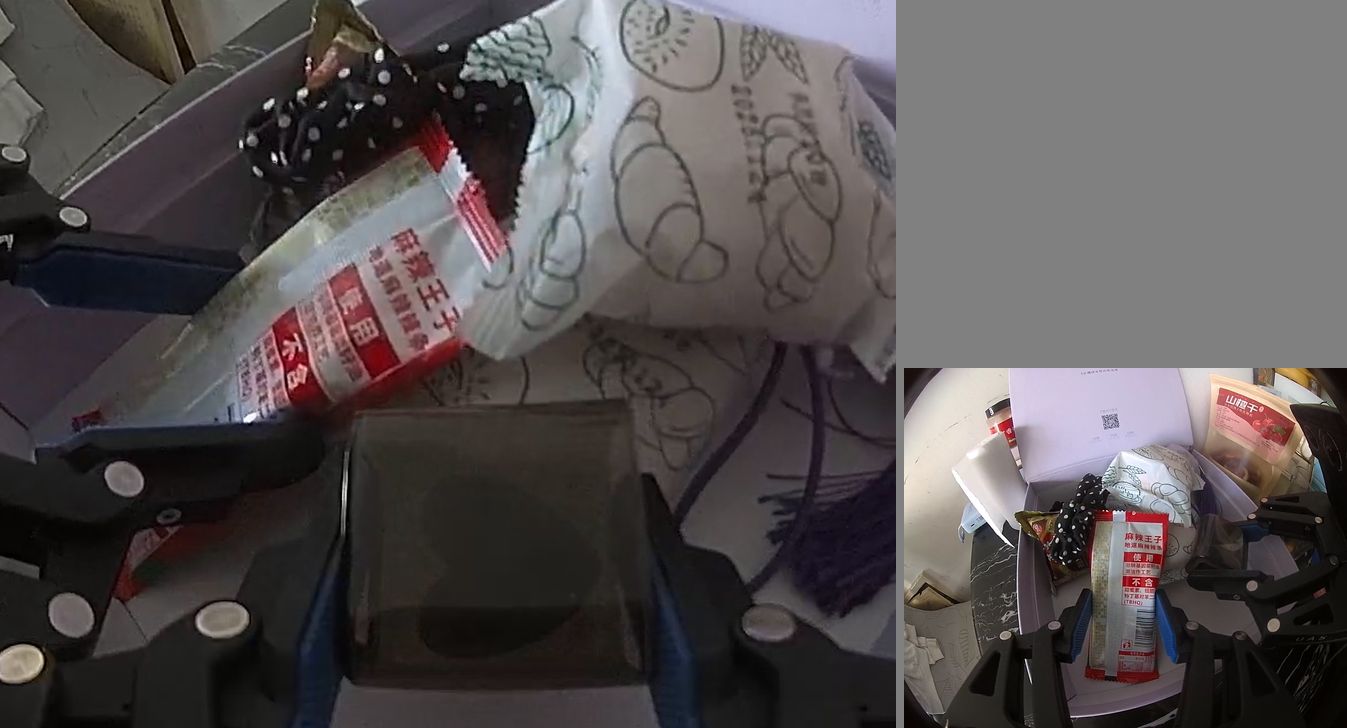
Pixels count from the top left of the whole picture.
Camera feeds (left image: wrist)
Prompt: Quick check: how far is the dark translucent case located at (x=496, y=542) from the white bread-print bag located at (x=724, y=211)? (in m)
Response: 0.061 meters

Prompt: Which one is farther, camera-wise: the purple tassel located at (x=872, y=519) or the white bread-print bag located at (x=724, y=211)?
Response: the purple tassel

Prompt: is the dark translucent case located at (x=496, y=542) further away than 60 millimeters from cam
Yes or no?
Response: yes

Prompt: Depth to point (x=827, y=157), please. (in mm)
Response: 101 millimeters

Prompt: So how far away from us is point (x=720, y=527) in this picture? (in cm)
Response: 15.1 centimeters

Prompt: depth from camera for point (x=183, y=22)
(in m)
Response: 0.776 meters

